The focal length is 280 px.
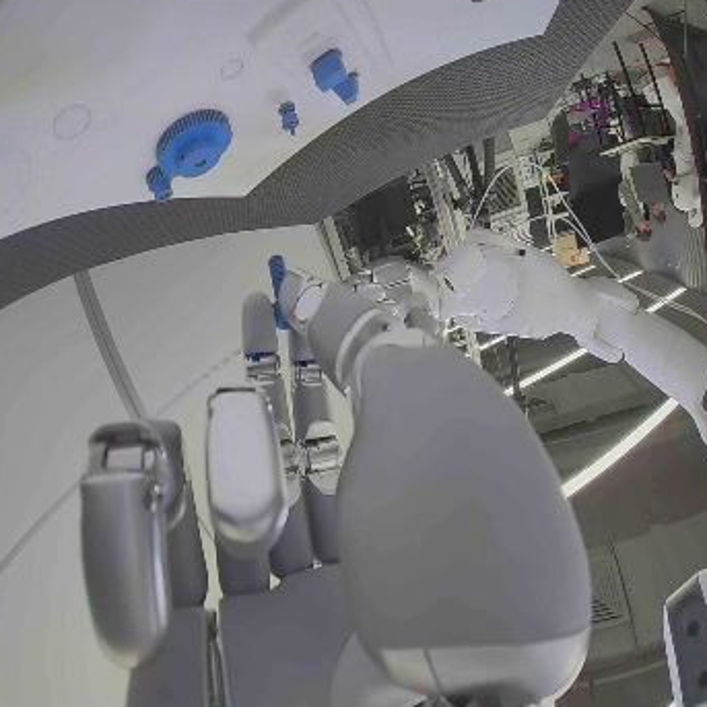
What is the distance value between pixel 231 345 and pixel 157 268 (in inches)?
14.81

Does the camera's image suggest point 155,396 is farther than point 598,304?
Yes

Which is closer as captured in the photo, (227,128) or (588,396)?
(227,128)

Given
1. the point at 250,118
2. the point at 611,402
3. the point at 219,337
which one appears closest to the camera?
the point at 250,118

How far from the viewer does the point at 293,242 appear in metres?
1.407

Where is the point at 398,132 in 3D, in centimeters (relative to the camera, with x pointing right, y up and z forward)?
(6.5, 26.4, 37.0)

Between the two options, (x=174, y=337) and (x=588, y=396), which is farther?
(x=588, y=396)

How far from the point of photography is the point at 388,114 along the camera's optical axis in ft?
0.988

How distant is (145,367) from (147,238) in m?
0.700

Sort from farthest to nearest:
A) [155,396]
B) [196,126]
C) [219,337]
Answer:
[219,337], [155,396], [196,126]

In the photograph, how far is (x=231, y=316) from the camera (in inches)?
42.22

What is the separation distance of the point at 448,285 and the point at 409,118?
19.2 cm

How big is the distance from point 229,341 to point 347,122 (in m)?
0.917

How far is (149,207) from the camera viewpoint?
0.732ft

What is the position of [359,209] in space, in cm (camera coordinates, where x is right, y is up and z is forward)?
(4.7, 94.8, 220.0)

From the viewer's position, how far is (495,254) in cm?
33.0

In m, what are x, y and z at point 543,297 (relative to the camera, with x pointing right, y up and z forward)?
(0.269, 0.071, 0.344)

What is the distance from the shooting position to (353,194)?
2.008 ft

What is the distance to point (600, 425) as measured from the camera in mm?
3207

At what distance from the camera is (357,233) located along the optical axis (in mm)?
2262

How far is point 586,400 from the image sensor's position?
134.67 inches

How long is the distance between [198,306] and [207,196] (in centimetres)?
80.8

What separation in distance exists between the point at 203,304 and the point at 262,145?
885 mm
